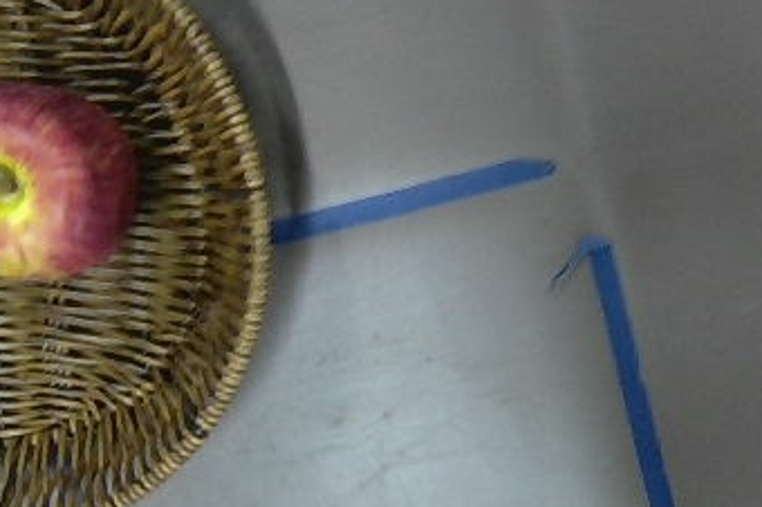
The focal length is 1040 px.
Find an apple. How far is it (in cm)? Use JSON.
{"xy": [23, 169], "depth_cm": 33.7}
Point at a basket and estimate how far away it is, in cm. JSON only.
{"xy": [3, 413], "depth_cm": 41.6}
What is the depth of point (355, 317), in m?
0.407
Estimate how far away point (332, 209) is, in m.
0.398
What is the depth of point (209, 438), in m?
0.419
